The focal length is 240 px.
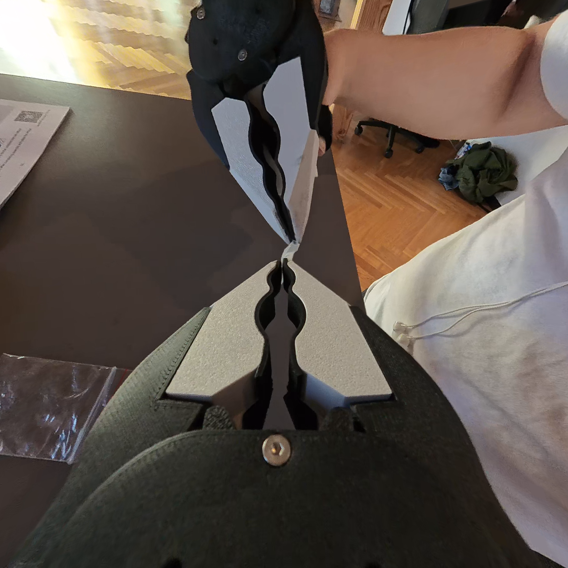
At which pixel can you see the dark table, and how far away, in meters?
(123, 245), 0.196 meters

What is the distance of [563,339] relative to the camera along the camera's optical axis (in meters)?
0.143

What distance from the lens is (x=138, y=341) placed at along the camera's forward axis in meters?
0.162

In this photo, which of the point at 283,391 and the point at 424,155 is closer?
the point at 283,391

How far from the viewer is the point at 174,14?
3.122 metres

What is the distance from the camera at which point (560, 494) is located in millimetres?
148

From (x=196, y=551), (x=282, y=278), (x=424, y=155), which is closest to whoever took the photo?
(x=196, y=551)

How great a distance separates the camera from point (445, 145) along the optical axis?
2.571 metres

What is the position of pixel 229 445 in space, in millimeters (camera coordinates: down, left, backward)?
(34, 12, -51)

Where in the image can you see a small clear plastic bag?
(290, 249)

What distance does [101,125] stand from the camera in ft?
0.866

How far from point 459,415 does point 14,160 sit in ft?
1.466

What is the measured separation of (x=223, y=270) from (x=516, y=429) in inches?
9.22

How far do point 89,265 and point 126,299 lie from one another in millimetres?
44

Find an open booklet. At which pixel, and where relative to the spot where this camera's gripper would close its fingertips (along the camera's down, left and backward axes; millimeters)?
(27, 138), offset (-131, 255, -85)

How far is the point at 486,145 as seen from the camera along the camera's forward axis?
2.001 meters

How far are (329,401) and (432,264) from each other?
23.3cm

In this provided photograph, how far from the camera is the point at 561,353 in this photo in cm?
14.2

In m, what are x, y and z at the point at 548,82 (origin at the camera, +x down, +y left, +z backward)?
(-0.181, -0.238, -0.214)

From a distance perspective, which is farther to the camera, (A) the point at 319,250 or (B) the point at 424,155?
(B) the point at 424,155
